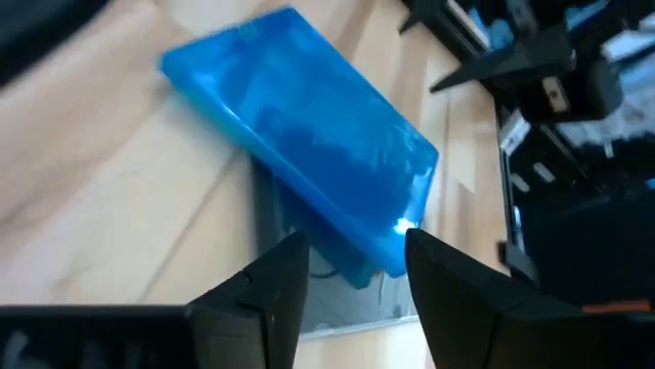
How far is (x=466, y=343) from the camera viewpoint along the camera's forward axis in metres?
0.068

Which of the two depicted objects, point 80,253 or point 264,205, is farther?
point 264,205

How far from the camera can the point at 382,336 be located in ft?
0.643

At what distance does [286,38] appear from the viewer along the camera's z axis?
0.721 feet

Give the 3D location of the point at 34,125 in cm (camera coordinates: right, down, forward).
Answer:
(-12.3, -2.6, 13.6)

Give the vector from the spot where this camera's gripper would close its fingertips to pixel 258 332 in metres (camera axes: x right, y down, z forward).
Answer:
(-0.022, 0.005, -0.054)

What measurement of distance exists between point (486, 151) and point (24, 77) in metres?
0.416

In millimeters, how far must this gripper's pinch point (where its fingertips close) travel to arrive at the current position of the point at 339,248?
95

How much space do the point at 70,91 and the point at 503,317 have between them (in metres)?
0.187

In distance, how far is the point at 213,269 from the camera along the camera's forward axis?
0.155 meters

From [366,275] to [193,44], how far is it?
0.164 metres

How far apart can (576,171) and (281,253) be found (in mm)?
648

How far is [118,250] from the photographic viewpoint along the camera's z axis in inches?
5.34

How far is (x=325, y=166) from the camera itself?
0.189 meters

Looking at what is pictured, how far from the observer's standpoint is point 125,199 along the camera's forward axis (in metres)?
0.145

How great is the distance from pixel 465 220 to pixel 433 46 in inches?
9.98

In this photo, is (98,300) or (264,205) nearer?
(98,300)

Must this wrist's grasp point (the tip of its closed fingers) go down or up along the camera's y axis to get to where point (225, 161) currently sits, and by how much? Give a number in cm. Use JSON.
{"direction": "up", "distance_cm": 3.4}

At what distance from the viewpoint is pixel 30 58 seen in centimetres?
14.5

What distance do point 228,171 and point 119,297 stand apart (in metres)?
0.078

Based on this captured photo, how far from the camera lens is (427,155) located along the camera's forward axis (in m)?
0.255

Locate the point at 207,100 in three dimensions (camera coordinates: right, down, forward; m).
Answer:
(-0.062, -0.044, 0.167)

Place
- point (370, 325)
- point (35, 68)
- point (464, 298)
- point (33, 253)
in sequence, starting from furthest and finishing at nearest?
1. point (370, 325)
2. point (35, 68)
3. point (33, 253)
4. point (464, 298)

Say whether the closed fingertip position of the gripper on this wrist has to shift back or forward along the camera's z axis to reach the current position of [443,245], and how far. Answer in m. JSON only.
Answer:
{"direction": "back", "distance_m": 0.019}

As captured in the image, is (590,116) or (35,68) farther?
(590,116)

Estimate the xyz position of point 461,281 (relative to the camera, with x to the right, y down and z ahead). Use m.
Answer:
(0.028, 0.020, 0.070)

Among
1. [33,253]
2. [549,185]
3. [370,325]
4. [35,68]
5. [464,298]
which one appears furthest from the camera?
[549,185]
